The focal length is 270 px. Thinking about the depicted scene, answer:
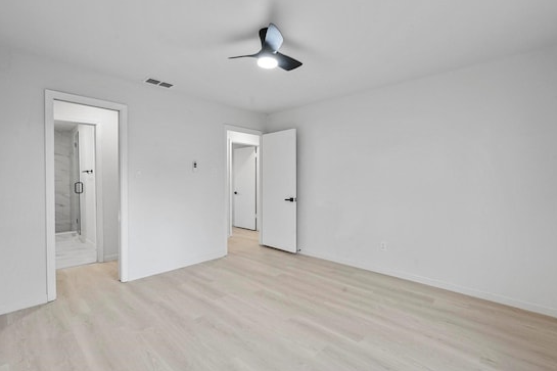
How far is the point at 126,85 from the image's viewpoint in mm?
3448

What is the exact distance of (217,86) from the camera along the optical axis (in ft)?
12.0

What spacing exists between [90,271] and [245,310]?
259cm

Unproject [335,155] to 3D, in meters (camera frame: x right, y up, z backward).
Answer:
(0.91, 0.47, -4.22)

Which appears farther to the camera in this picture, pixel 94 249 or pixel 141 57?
pixel 94 249

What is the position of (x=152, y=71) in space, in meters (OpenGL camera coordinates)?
(-1.46, 1.34, -3.16)

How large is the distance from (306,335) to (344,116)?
3.06 m

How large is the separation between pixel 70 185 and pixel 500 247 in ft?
28.2

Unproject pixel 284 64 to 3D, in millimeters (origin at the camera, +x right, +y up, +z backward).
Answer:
(60, 1107, -2459)

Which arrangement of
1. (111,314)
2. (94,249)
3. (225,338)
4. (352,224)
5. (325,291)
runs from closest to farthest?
(225,338)
(111,314)
(325,291)
(352,224)
(94,249)

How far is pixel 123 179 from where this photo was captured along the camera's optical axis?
11.3 feet

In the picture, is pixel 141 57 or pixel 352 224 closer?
pixel 141 57

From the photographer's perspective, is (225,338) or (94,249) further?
(94,249)

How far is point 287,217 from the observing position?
15.7ft

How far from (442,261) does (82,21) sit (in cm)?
429

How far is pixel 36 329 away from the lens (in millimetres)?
2368

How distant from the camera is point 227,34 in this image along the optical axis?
7.80ft

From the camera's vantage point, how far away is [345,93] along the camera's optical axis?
13.1 feet

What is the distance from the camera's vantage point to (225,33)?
236cm

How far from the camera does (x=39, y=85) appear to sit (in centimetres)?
282

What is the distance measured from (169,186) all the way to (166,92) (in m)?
1.33

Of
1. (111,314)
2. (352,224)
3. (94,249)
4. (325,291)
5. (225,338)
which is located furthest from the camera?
(94,249)

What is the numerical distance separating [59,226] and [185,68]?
5.99 metres
